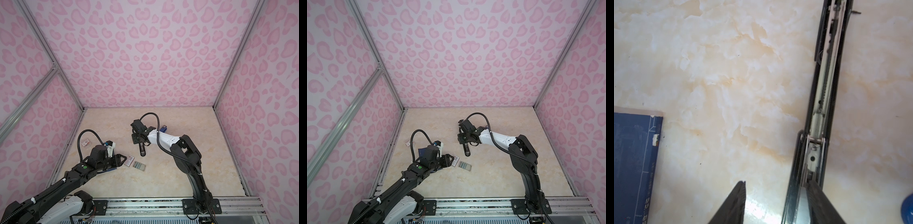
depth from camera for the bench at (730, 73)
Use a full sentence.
The distance between the lens and the bench at (730, 73) is 180 mm.
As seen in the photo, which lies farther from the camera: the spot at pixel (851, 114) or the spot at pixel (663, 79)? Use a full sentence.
Comparing the spot at pixel (663, 79) and the spot at pixel (851, 114), the more distant object is the spot at pixel (663, 79).
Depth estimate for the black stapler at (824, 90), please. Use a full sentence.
Seen from the camera, the black stapler at (824, 90) lies at a depth of 121 mm.
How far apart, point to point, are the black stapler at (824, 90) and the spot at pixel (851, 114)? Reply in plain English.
Straight-line distance, the black stapler at (824, 90) to the spot at pixel (851, 114): 44 mm.
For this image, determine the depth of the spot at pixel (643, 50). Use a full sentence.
The distance from the camera to the spot at pixel (643, 50) is 225 mm.
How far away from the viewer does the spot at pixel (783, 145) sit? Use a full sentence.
The spot at pixel (783, 145) has a depth from the camera of 152 mm.
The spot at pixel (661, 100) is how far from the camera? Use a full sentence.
The distance from the camera to the spot at pixel (661, 100) is 205 mm.
